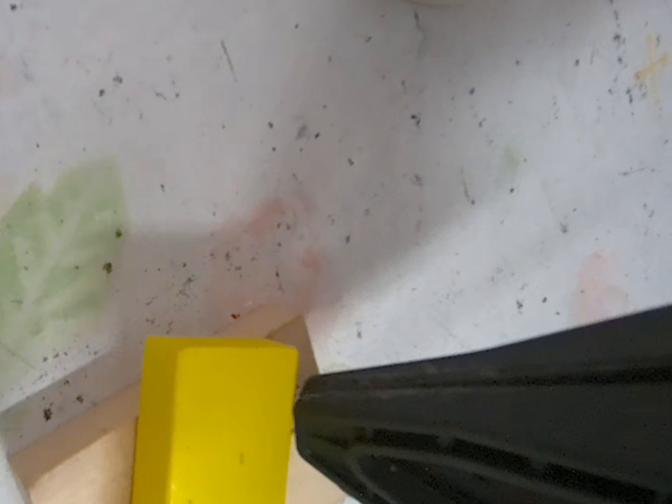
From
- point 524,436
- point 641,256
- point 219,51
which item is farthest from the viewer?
point 641,256

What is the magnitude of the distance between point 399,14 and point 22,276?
130 millimetres

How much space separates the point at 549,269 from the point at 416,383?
0.142m

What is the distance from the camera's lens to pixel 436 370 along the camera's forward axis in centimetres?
12.2

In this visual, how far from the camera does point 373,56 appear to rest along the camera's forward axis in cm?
18.5

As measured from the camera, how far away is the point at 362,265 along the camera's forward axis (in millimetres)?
185

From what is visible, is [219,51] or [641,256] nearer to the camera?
[219,51]

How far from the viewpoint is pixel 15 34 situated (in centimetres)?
11.3

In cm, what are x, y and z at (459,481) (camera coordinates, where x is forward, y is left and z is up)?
(13.3, -2.3, -4.3)

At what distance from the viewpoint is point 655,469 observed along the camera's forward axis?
9.3cm

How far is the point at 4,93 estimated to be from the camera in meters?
0.111

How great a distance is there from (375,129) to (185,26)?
65 mm

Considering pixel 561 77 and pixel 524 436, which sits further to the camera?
pixel 561 77

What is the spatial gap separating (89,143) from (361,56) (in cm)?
8.6

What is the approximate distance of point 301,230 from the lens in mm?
169

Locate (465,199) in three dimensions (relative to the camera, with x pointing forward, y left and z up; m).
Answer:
(0.216, -0.037, 0.015)

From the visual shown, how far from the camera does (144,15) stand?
13.4 cm

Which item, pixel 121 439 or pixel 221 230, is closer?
pixel 121 439

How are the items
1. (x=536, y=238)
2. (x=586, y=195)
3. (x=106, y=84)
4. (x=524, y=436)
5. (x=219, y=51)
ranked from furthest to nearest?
(x=586, y=195) > (x=536, y=238) > (x=219, y=51) > (x=106, y=84) > (x=524, y=436)

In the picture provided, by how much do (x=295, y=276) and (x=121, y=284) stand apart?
5.2 centimetres

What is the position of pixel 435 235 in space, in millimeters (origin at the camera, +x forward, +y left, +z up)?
(207, -27, 5)

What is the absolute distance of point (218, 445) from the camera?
116 millimetres

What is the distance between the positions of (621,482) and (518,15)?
0.547 feet
